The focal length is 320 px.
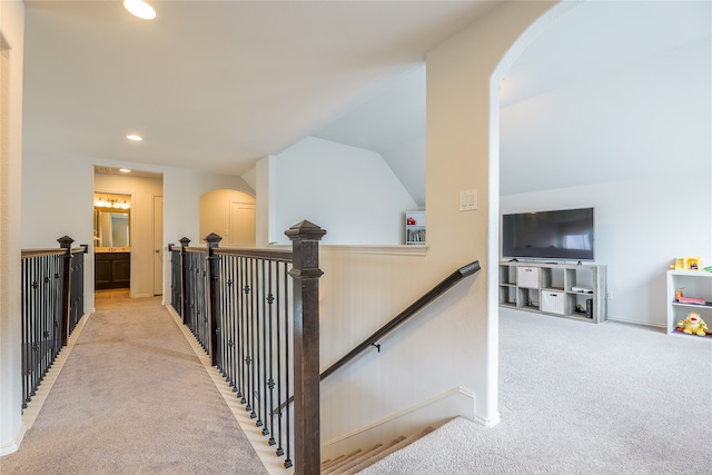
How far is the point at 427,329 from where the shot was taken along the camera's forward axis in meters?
2.01

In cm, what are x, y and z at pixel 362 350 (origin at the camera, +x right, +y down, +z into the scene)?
(5, 88, 250)

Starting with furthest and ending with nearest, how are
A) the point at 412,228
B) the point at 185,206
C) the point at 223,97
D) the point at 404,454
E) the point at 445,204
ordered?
the point at 412,228 > the point at 185,206 > the point at 223,97 > the point at 445,204 > the point at 404,454

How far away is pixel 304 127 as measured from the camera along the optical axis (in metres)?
3.43

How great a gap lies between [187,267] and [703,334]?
223 inches

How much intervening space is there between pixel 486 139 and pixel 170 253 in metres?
5.00

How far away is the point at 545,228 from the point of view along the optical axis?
481 cm

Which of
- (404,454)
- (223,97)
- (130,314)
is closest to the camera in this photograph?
(404,454)

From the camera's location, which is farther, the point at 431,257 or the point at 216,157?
the point at 216,157

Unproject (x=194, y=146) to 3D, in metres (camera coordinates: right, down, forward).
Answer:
(-2.05, -1.15, 4.07)

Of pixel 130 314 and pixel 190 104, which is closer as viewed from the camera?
pixel 190 104

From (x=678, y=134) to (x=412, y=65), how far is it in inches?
128

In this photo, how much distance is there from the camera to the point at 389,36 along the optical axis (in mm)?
1903

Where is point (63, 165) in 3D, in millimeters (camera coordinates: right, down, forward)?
(-4019, -995, 4434)

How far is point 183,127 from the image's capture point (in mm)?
3406

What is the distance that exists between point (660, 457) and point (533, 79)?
122 inches

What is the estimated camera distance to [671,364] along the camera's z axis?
8.73ft

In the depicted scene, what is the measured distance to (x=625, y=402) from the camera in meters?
2.00

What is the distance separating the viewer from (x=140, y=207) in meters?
6.03

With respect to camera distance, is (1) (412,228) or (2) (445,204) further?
(1) (412,228)

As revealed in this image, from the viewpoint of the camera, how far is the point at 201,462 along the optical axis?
55.1 inches

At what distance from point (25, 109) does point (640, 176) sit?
6.71 meters

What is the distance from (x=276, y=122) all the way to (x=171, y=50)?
1301 mm
